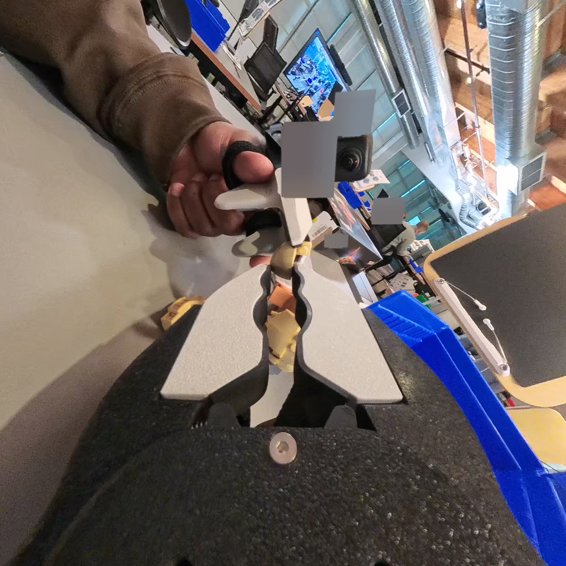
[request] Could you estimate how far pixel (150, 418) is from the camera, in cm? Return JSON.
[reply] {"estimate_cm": 5.8}
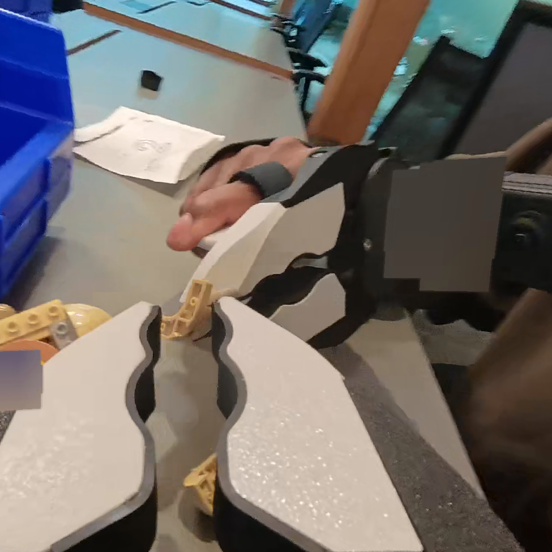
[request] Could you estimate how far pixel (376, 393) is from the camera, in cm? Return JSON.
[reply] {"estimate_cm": 31.5}
